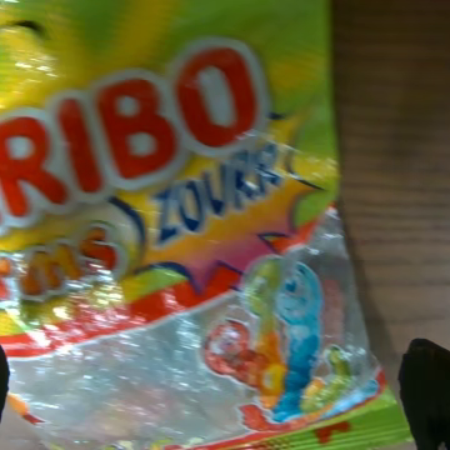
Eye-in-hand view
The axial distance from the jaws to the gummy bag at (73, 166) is 20 millimeters.
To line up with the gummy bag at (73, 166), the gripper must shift left.
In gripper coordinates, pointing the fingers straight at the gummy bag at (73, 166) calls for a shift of 30 millimeters to the left and 44 millimeters up.
